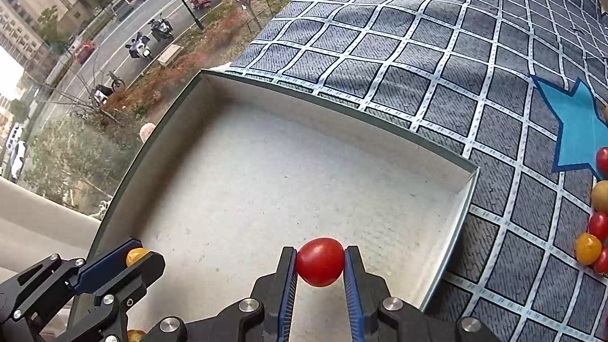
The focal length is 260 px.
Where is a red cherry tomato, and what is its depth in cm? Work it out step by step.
Location: (320, 262)
Edge pixels: (320, 237), (320, 287)
Apparent span = 287 - 237 = 50 px
True span ≈ 2.3 cm
Depth = focal length × true span / apparent span = 260 × 2.3 / 50 = 12.0 cm
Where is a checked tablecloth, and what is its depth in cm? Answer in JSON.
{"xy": [432, 39], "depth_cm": 18.9}
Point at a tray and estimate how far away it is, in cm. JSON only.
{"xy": [338, 111], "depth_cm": 14.4}
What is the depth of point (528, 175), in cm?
13.2
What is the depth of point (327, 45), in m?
0.208
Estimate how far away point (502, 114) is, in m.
0.151
